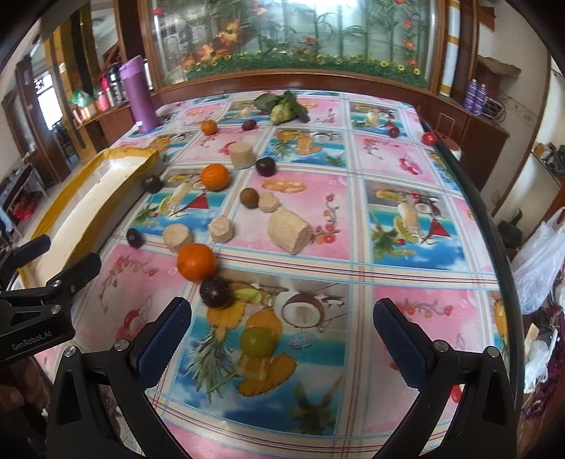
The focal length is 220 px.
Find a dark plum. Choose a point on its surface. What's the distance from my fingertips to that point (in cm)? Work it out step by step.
Where the fingertips would meet: at (282, 295), depth ≈ 12.9 cm
Dark plum: at (215, 292), depth ≈ 15.7 cm
Ahead = object depth - fingertip depth = 15.7 - 12.9 = 2.8 cm
Right of the fingertips ≈ -5.1 cm
Down from the fingertips ≈ 0.7 cm
Straight-line distance = sqrt(ahead^2 + right^2 + down^2) = sqrt(2.8^2 + (-5.1)^2 + 0.7^2) = 5.9 cm
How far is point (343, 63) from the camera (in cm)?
90.0
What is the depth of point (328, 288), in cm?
17.4
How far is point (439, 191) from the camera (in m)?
0.248
